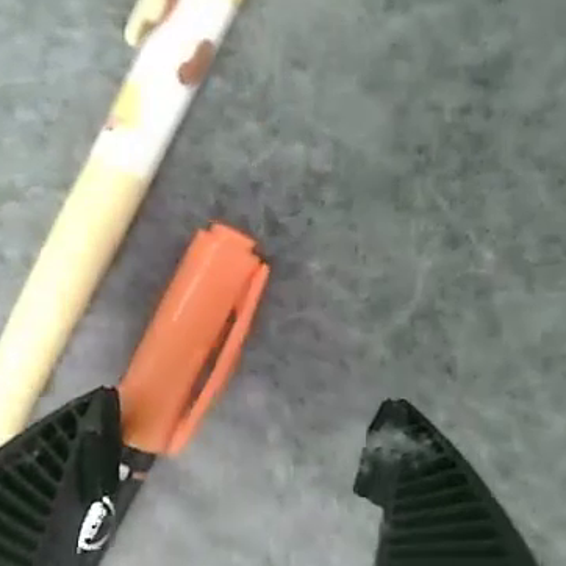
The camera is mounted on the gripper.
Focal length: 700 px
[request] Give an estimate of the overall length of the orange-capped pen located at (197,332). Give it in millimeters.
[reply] Approx. 43 millimeters.
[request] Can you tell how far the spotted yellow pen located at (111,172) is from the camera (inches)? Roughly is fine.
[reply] Approx. 5 inches.
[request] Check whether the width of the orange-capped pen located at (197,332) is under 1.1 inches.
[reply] Yes.
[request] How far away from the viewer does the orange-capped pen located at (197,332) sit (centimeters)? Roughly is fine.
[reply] Approx. 12 centimeters.
